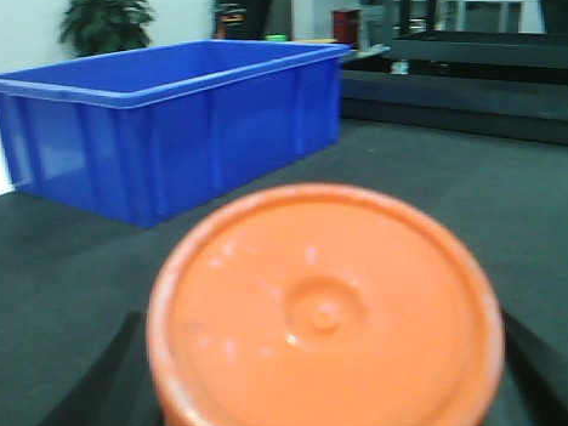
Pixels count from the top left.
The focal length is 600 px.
1. Tell me how far into the scene the spot at (97,168) sits, measured from the camera. [centimetres] No need to be exact. Leave out the unit.
78
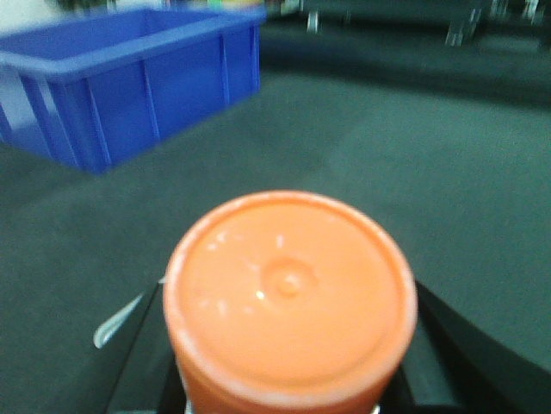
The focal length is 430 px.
2. Tell me how far into the scene the orange capacitor at (288,297) sits, measured from the camera. [centimetres] No need to be exact. Leave out the unit.
8
